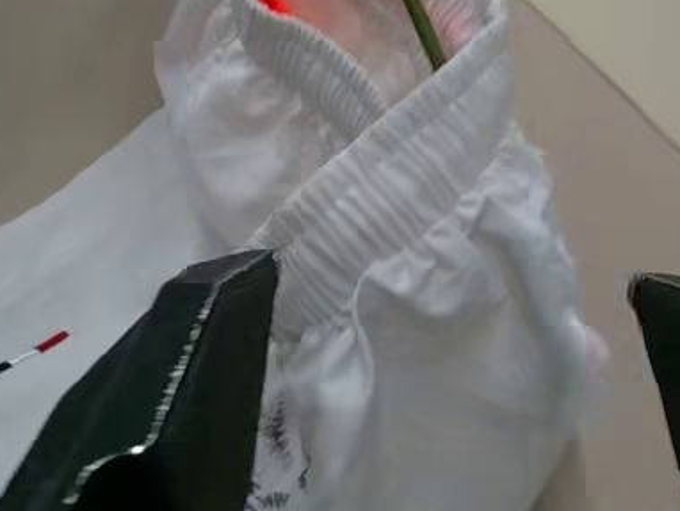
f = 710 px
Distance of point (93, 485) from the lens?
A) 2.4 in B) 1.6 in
A
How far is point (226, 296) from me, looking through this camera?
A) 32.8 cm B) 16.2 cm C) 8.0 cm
C
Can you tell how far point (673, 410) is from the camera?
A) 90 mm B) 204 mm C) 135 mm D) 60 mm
A
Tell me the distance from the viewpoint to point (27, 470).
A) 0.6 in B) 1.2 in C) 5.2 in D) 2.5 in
D
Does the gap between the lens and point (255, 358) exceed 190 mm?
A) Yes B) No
B
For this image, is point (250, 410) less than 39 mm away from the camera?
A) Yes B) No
B
